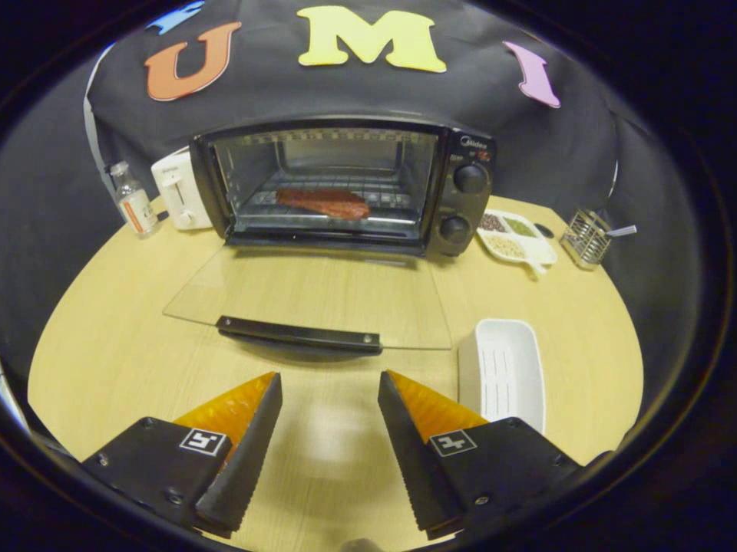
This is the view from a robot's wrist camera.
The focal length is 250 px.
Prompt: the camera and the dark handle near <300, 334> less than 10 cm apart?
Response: no

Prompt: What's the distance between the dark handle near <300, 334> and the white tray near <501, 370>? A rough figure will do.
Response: 19 cm

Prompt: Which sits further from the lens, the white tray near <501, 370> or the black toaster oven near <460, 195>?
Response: the black toaster oven

